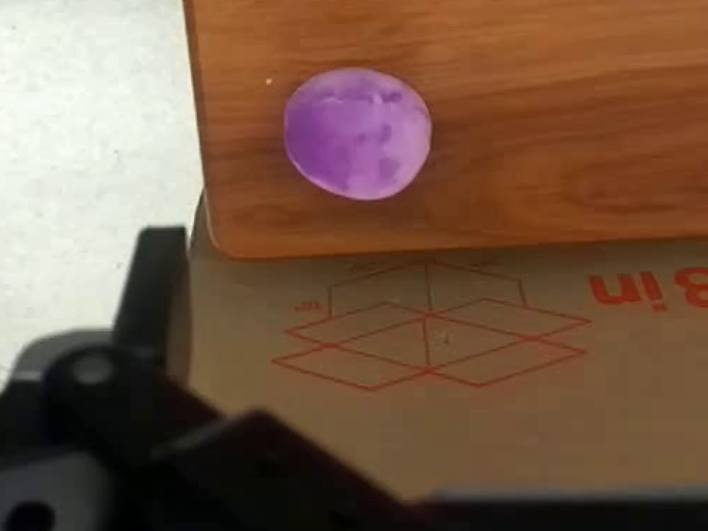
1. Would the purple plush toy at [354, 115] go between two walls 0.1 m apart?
yes
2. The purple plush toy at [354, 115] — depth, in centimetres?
46.2 cm
